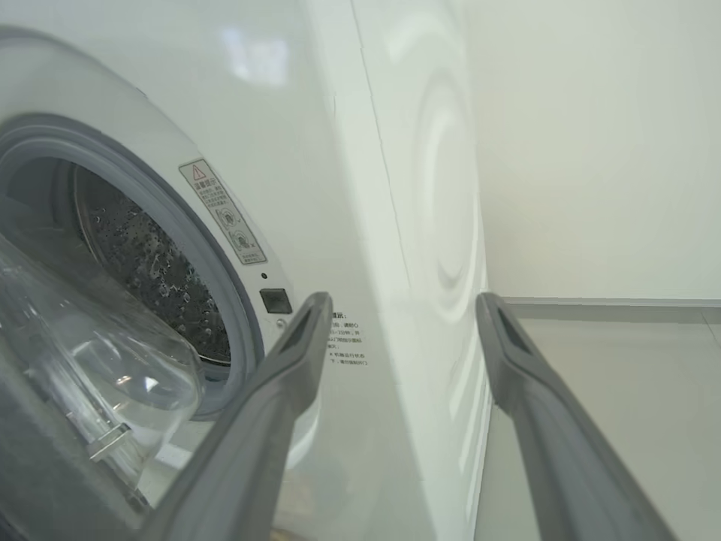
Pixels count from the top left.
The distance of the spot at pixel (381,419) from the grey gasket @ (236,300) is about 0.146 metres.
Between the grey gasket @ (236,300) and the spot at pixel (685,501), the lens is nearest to the grey gasket @ (236,300).
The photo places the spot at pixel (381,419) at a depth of 0.274 metres.
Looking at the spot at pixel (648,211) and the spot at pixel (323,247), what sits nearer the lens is the spot at pixel (323,247).
